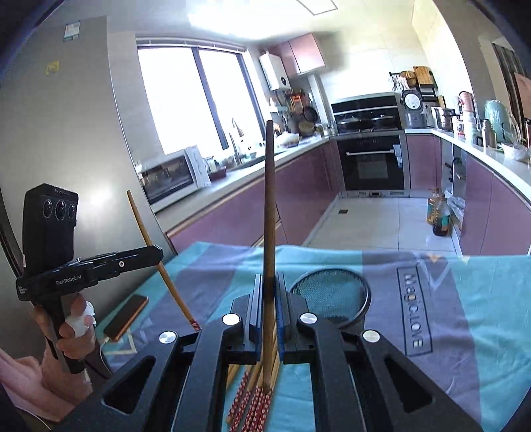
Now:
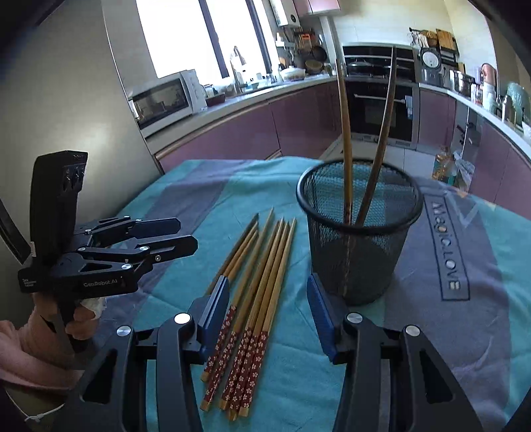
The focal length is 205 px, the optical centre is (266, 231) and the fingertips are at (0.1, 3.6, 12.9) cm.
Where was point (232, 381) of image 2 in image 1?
[248, 421]
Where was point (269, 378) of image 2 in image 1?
[274, 419]
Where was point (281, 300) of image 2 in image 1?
[282, 366]
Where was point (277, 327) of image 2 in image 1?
[279, 384]
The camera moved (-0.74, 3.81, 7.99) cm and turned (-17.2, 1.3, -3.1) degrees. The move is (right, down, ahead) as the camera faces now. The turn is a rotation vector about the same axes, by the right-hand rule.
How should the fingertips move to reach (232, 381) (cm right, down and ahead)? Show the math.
Match in image 1: (248, 421)
Lens distortion: too large to triangulate
Depth by eye ~ 12.7 cm
Right of the camera ~ -2.7 cm
Down from the camera ~ 11.7 cm
Offset = (right, down, depth) - fingertips = (-2.7, 11.7, 12.7) - (0.1, 3.6, 12.9) = (-2.8, 8.1, -0.2) cm
Would closing now pinch that exact spot? no
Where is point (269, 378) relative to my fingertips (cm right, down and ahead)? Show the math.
Match in image 1: (274, 419)
Lens distortion: too large to triangulate
Depth by eye ~ 13.1 cm
Right of the camera ~ 0.2 cm
Down from the camera ~ 11.6 cm
Offset = (right, down, depth) - fingertips = (0.2, 11.6, 13.1) - (0.1, 3.6, 12.9) = (0.1, 8.0, 0.2) cm
Would closing now pinch that exact spot? no
